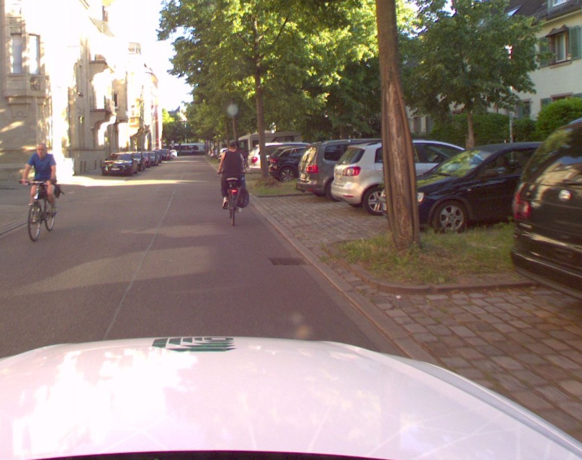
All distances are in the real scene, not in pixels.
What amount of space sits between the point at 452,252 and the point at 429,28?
10562 mm

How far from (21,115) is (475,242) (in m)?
22.2

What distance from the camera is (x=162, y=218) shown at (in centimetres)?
1067

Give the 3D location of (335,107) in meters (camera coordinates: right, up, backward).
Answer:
(2.16, 6.47, -26.84)

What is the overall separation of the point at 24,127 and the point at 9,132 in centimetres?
82

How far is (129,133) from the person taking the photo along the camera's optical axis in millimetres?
53865

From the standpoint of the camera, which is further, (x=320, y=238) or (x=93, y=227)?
(x=93, y=227)

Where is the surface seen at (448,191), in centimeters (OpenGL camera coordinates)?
(249, 70, -902)

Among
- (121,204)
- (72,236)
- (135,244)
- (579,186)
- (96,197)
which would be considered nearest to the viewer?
(579,186)

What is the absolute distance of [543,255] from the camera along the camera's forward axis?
4.78 meters

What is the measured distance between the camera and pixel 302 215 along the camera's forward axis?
11.4 meters

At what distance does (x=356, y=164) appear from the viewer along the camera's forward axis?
1131 centimetres

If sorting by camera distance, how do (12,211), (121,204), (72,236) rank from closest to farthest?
(72,236) < (12,211) < (121,204)

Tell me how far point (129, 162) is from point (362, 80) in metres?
14.5

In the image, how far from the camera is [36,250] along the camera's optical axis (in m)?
7.43

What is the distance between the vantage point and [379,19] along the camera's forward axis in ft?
20.7

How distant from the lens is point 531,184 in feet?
15.4

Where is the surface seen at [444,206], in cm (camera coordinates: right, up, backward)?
(243, 45, -906)

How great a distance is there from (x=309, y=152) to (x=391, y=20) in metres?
8.26

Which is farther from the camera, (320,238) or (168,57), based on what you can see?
(168,57)

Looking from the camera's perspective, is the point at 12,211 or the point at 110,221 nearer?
the point at 110,221

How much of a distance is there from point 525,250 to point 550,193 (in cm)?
56

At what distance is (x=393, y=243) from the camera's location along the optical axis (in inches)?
267
